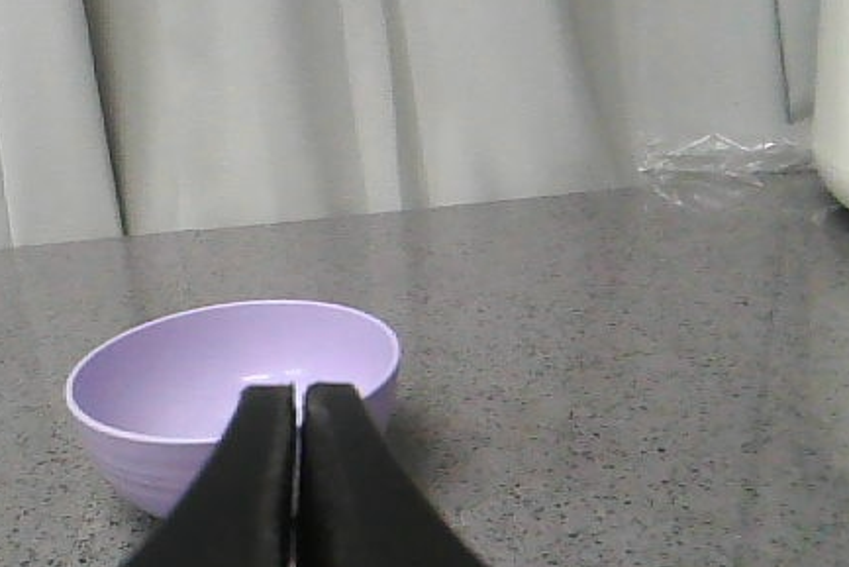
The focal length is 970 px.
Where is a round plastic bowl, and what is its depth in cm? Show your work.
Location: (151, 395)
Endpoints: (85, 446), (387, 327)
Apparent size = sqrt((387 - 85)^2 + (446 - 327)^2) = 325 px
Real size ≈ 13.2 cm
Depth = focal length * real size / apparent size = 970 * 13.2 / 325 = 39.4 cm
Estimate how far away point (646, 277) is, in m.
0.602
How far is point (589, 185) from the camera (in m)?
0.818
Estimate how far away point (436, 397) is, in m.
0.471
